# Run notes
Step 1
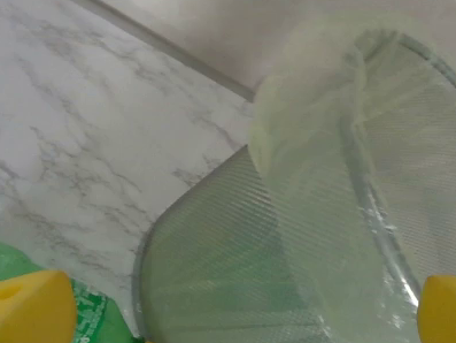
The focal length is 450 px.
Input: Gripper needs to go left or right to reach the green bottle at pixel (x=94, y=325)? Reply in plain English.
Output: To grasp the green bottle at pixel (x=94, y=325), the jaws have to slide left.
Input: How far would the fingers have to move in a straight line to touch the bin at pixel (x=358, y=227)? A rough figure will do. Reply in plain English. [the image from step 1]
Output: The gap from the gripper tips to the bin at pixel (x=358, y=227) is around 0.13 meters.
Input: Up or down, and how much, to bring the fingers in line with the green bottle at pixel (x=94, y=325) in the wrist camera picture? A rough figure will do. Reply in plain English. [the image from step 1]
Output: Looking through the wrist camera, the vertical separation between the gripper's forward line and the green bottle at pixel (x=94, y=325) is 0.19 meters down.
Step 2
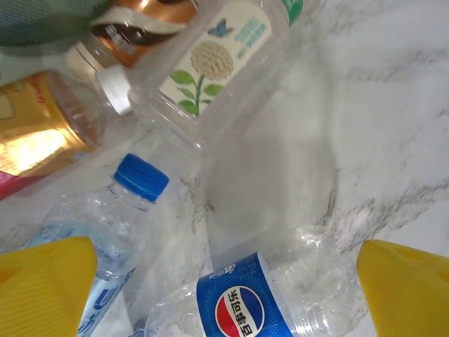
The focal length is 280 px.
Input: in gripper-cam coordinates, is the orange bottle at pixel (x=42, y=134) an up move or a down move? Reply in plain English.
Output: Judging by the wrist camera, the tool tip reaches alignment with the orange bottle at pixel (x=42, y=134) by moving up.
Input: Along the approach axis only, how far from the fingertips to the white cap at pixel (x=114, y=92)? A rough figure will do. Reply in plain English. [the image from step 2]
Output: The approach depth from the fingertips to the white cap at pixel (x=114, y=92) is about 0.10 meters.
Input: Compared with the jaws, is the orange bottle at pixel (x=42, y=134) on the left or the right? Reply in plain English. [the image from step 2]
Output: To bring the tool in line with the orange bottle at pixel (x=42, y=134), nudge it left.
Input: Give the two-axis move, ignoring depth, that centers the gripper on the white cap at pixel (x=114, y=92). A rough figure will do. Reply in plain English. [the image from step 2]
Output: To face the white cap at pixel (x=114, y=92) head-on, the hand should translate 0.07 meters left and 0.03 meters up.
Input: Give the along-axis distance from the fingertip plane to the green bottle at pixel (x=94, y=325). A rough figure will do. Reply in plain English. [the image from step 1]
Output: Moving straight along its axis, the tool tip reaches the level of the green bottle at pixel (x=94, y=325) after 0.15 meters.
